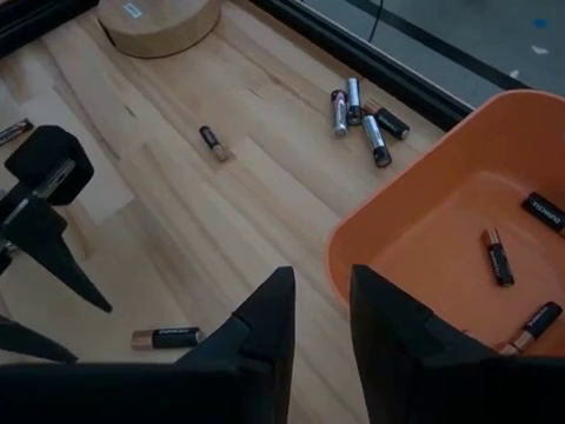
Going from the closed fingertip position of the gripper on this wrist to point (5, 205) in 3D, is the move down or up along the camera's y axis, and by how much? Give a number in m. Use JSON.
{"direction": "up", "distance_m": 0.023}

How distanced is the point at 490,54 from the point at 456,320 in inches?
63.87

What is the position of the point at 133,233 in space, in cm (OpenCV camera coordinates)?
(-12.9, 1.9, 33.0)

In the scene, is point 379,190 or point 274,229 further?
point 274,229

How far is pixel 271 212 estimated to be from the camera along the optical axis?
327 millimetres

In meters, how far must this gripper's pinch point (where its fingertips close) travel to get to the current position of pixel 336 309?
0.184

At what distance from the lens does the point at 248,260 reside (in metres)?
0.308

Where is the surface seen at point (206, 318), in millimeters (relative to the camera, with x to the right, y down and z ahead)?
(-57, 80, 288)

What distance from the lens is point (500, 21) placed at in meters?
1.632

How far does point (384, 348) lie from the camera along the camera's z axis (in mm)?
74

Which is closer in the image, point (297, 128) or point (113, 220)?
point (113, 220)

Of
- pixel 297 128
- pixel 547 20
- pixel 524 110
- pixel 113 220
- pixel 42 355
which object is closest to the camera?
pixel 42 355

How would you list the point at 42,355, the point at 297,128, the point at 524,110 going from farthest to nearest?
the point at 297,128, the point at 524,110, the point at 42,355

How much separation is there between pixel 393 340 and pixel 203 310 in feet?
0.795

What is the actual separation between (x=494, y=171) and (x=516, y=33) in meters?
1.655

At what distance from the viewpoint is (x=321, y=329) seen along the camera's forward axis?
0.908 feet

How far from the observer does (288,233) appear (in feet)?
1.036

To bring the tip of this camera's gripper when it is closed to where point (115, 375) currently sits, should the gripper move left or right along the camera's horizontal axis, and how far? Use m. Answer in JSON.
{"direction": "left", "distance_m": 0.024}

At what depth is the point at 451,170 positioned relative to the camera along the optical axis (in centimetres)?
28.6

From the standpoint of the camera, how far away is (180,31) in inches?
16.70

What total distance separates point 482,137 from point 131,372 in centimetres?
30.1

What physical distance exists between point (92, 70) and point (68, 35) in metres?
0.083

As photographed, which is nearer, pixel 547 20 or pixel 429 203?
pixel 429 203

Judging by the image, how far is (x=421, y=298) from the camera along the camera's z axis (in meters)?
0.278

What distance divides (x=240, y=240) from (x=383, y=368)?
248 mm

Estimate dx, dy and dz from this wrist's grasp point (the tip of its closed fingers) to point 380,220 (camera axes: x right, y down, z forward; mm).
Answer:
(58, -13, 152)

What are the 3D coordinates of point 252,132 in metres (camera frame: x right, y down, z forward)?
(-0.029, -0.077, 0.371)
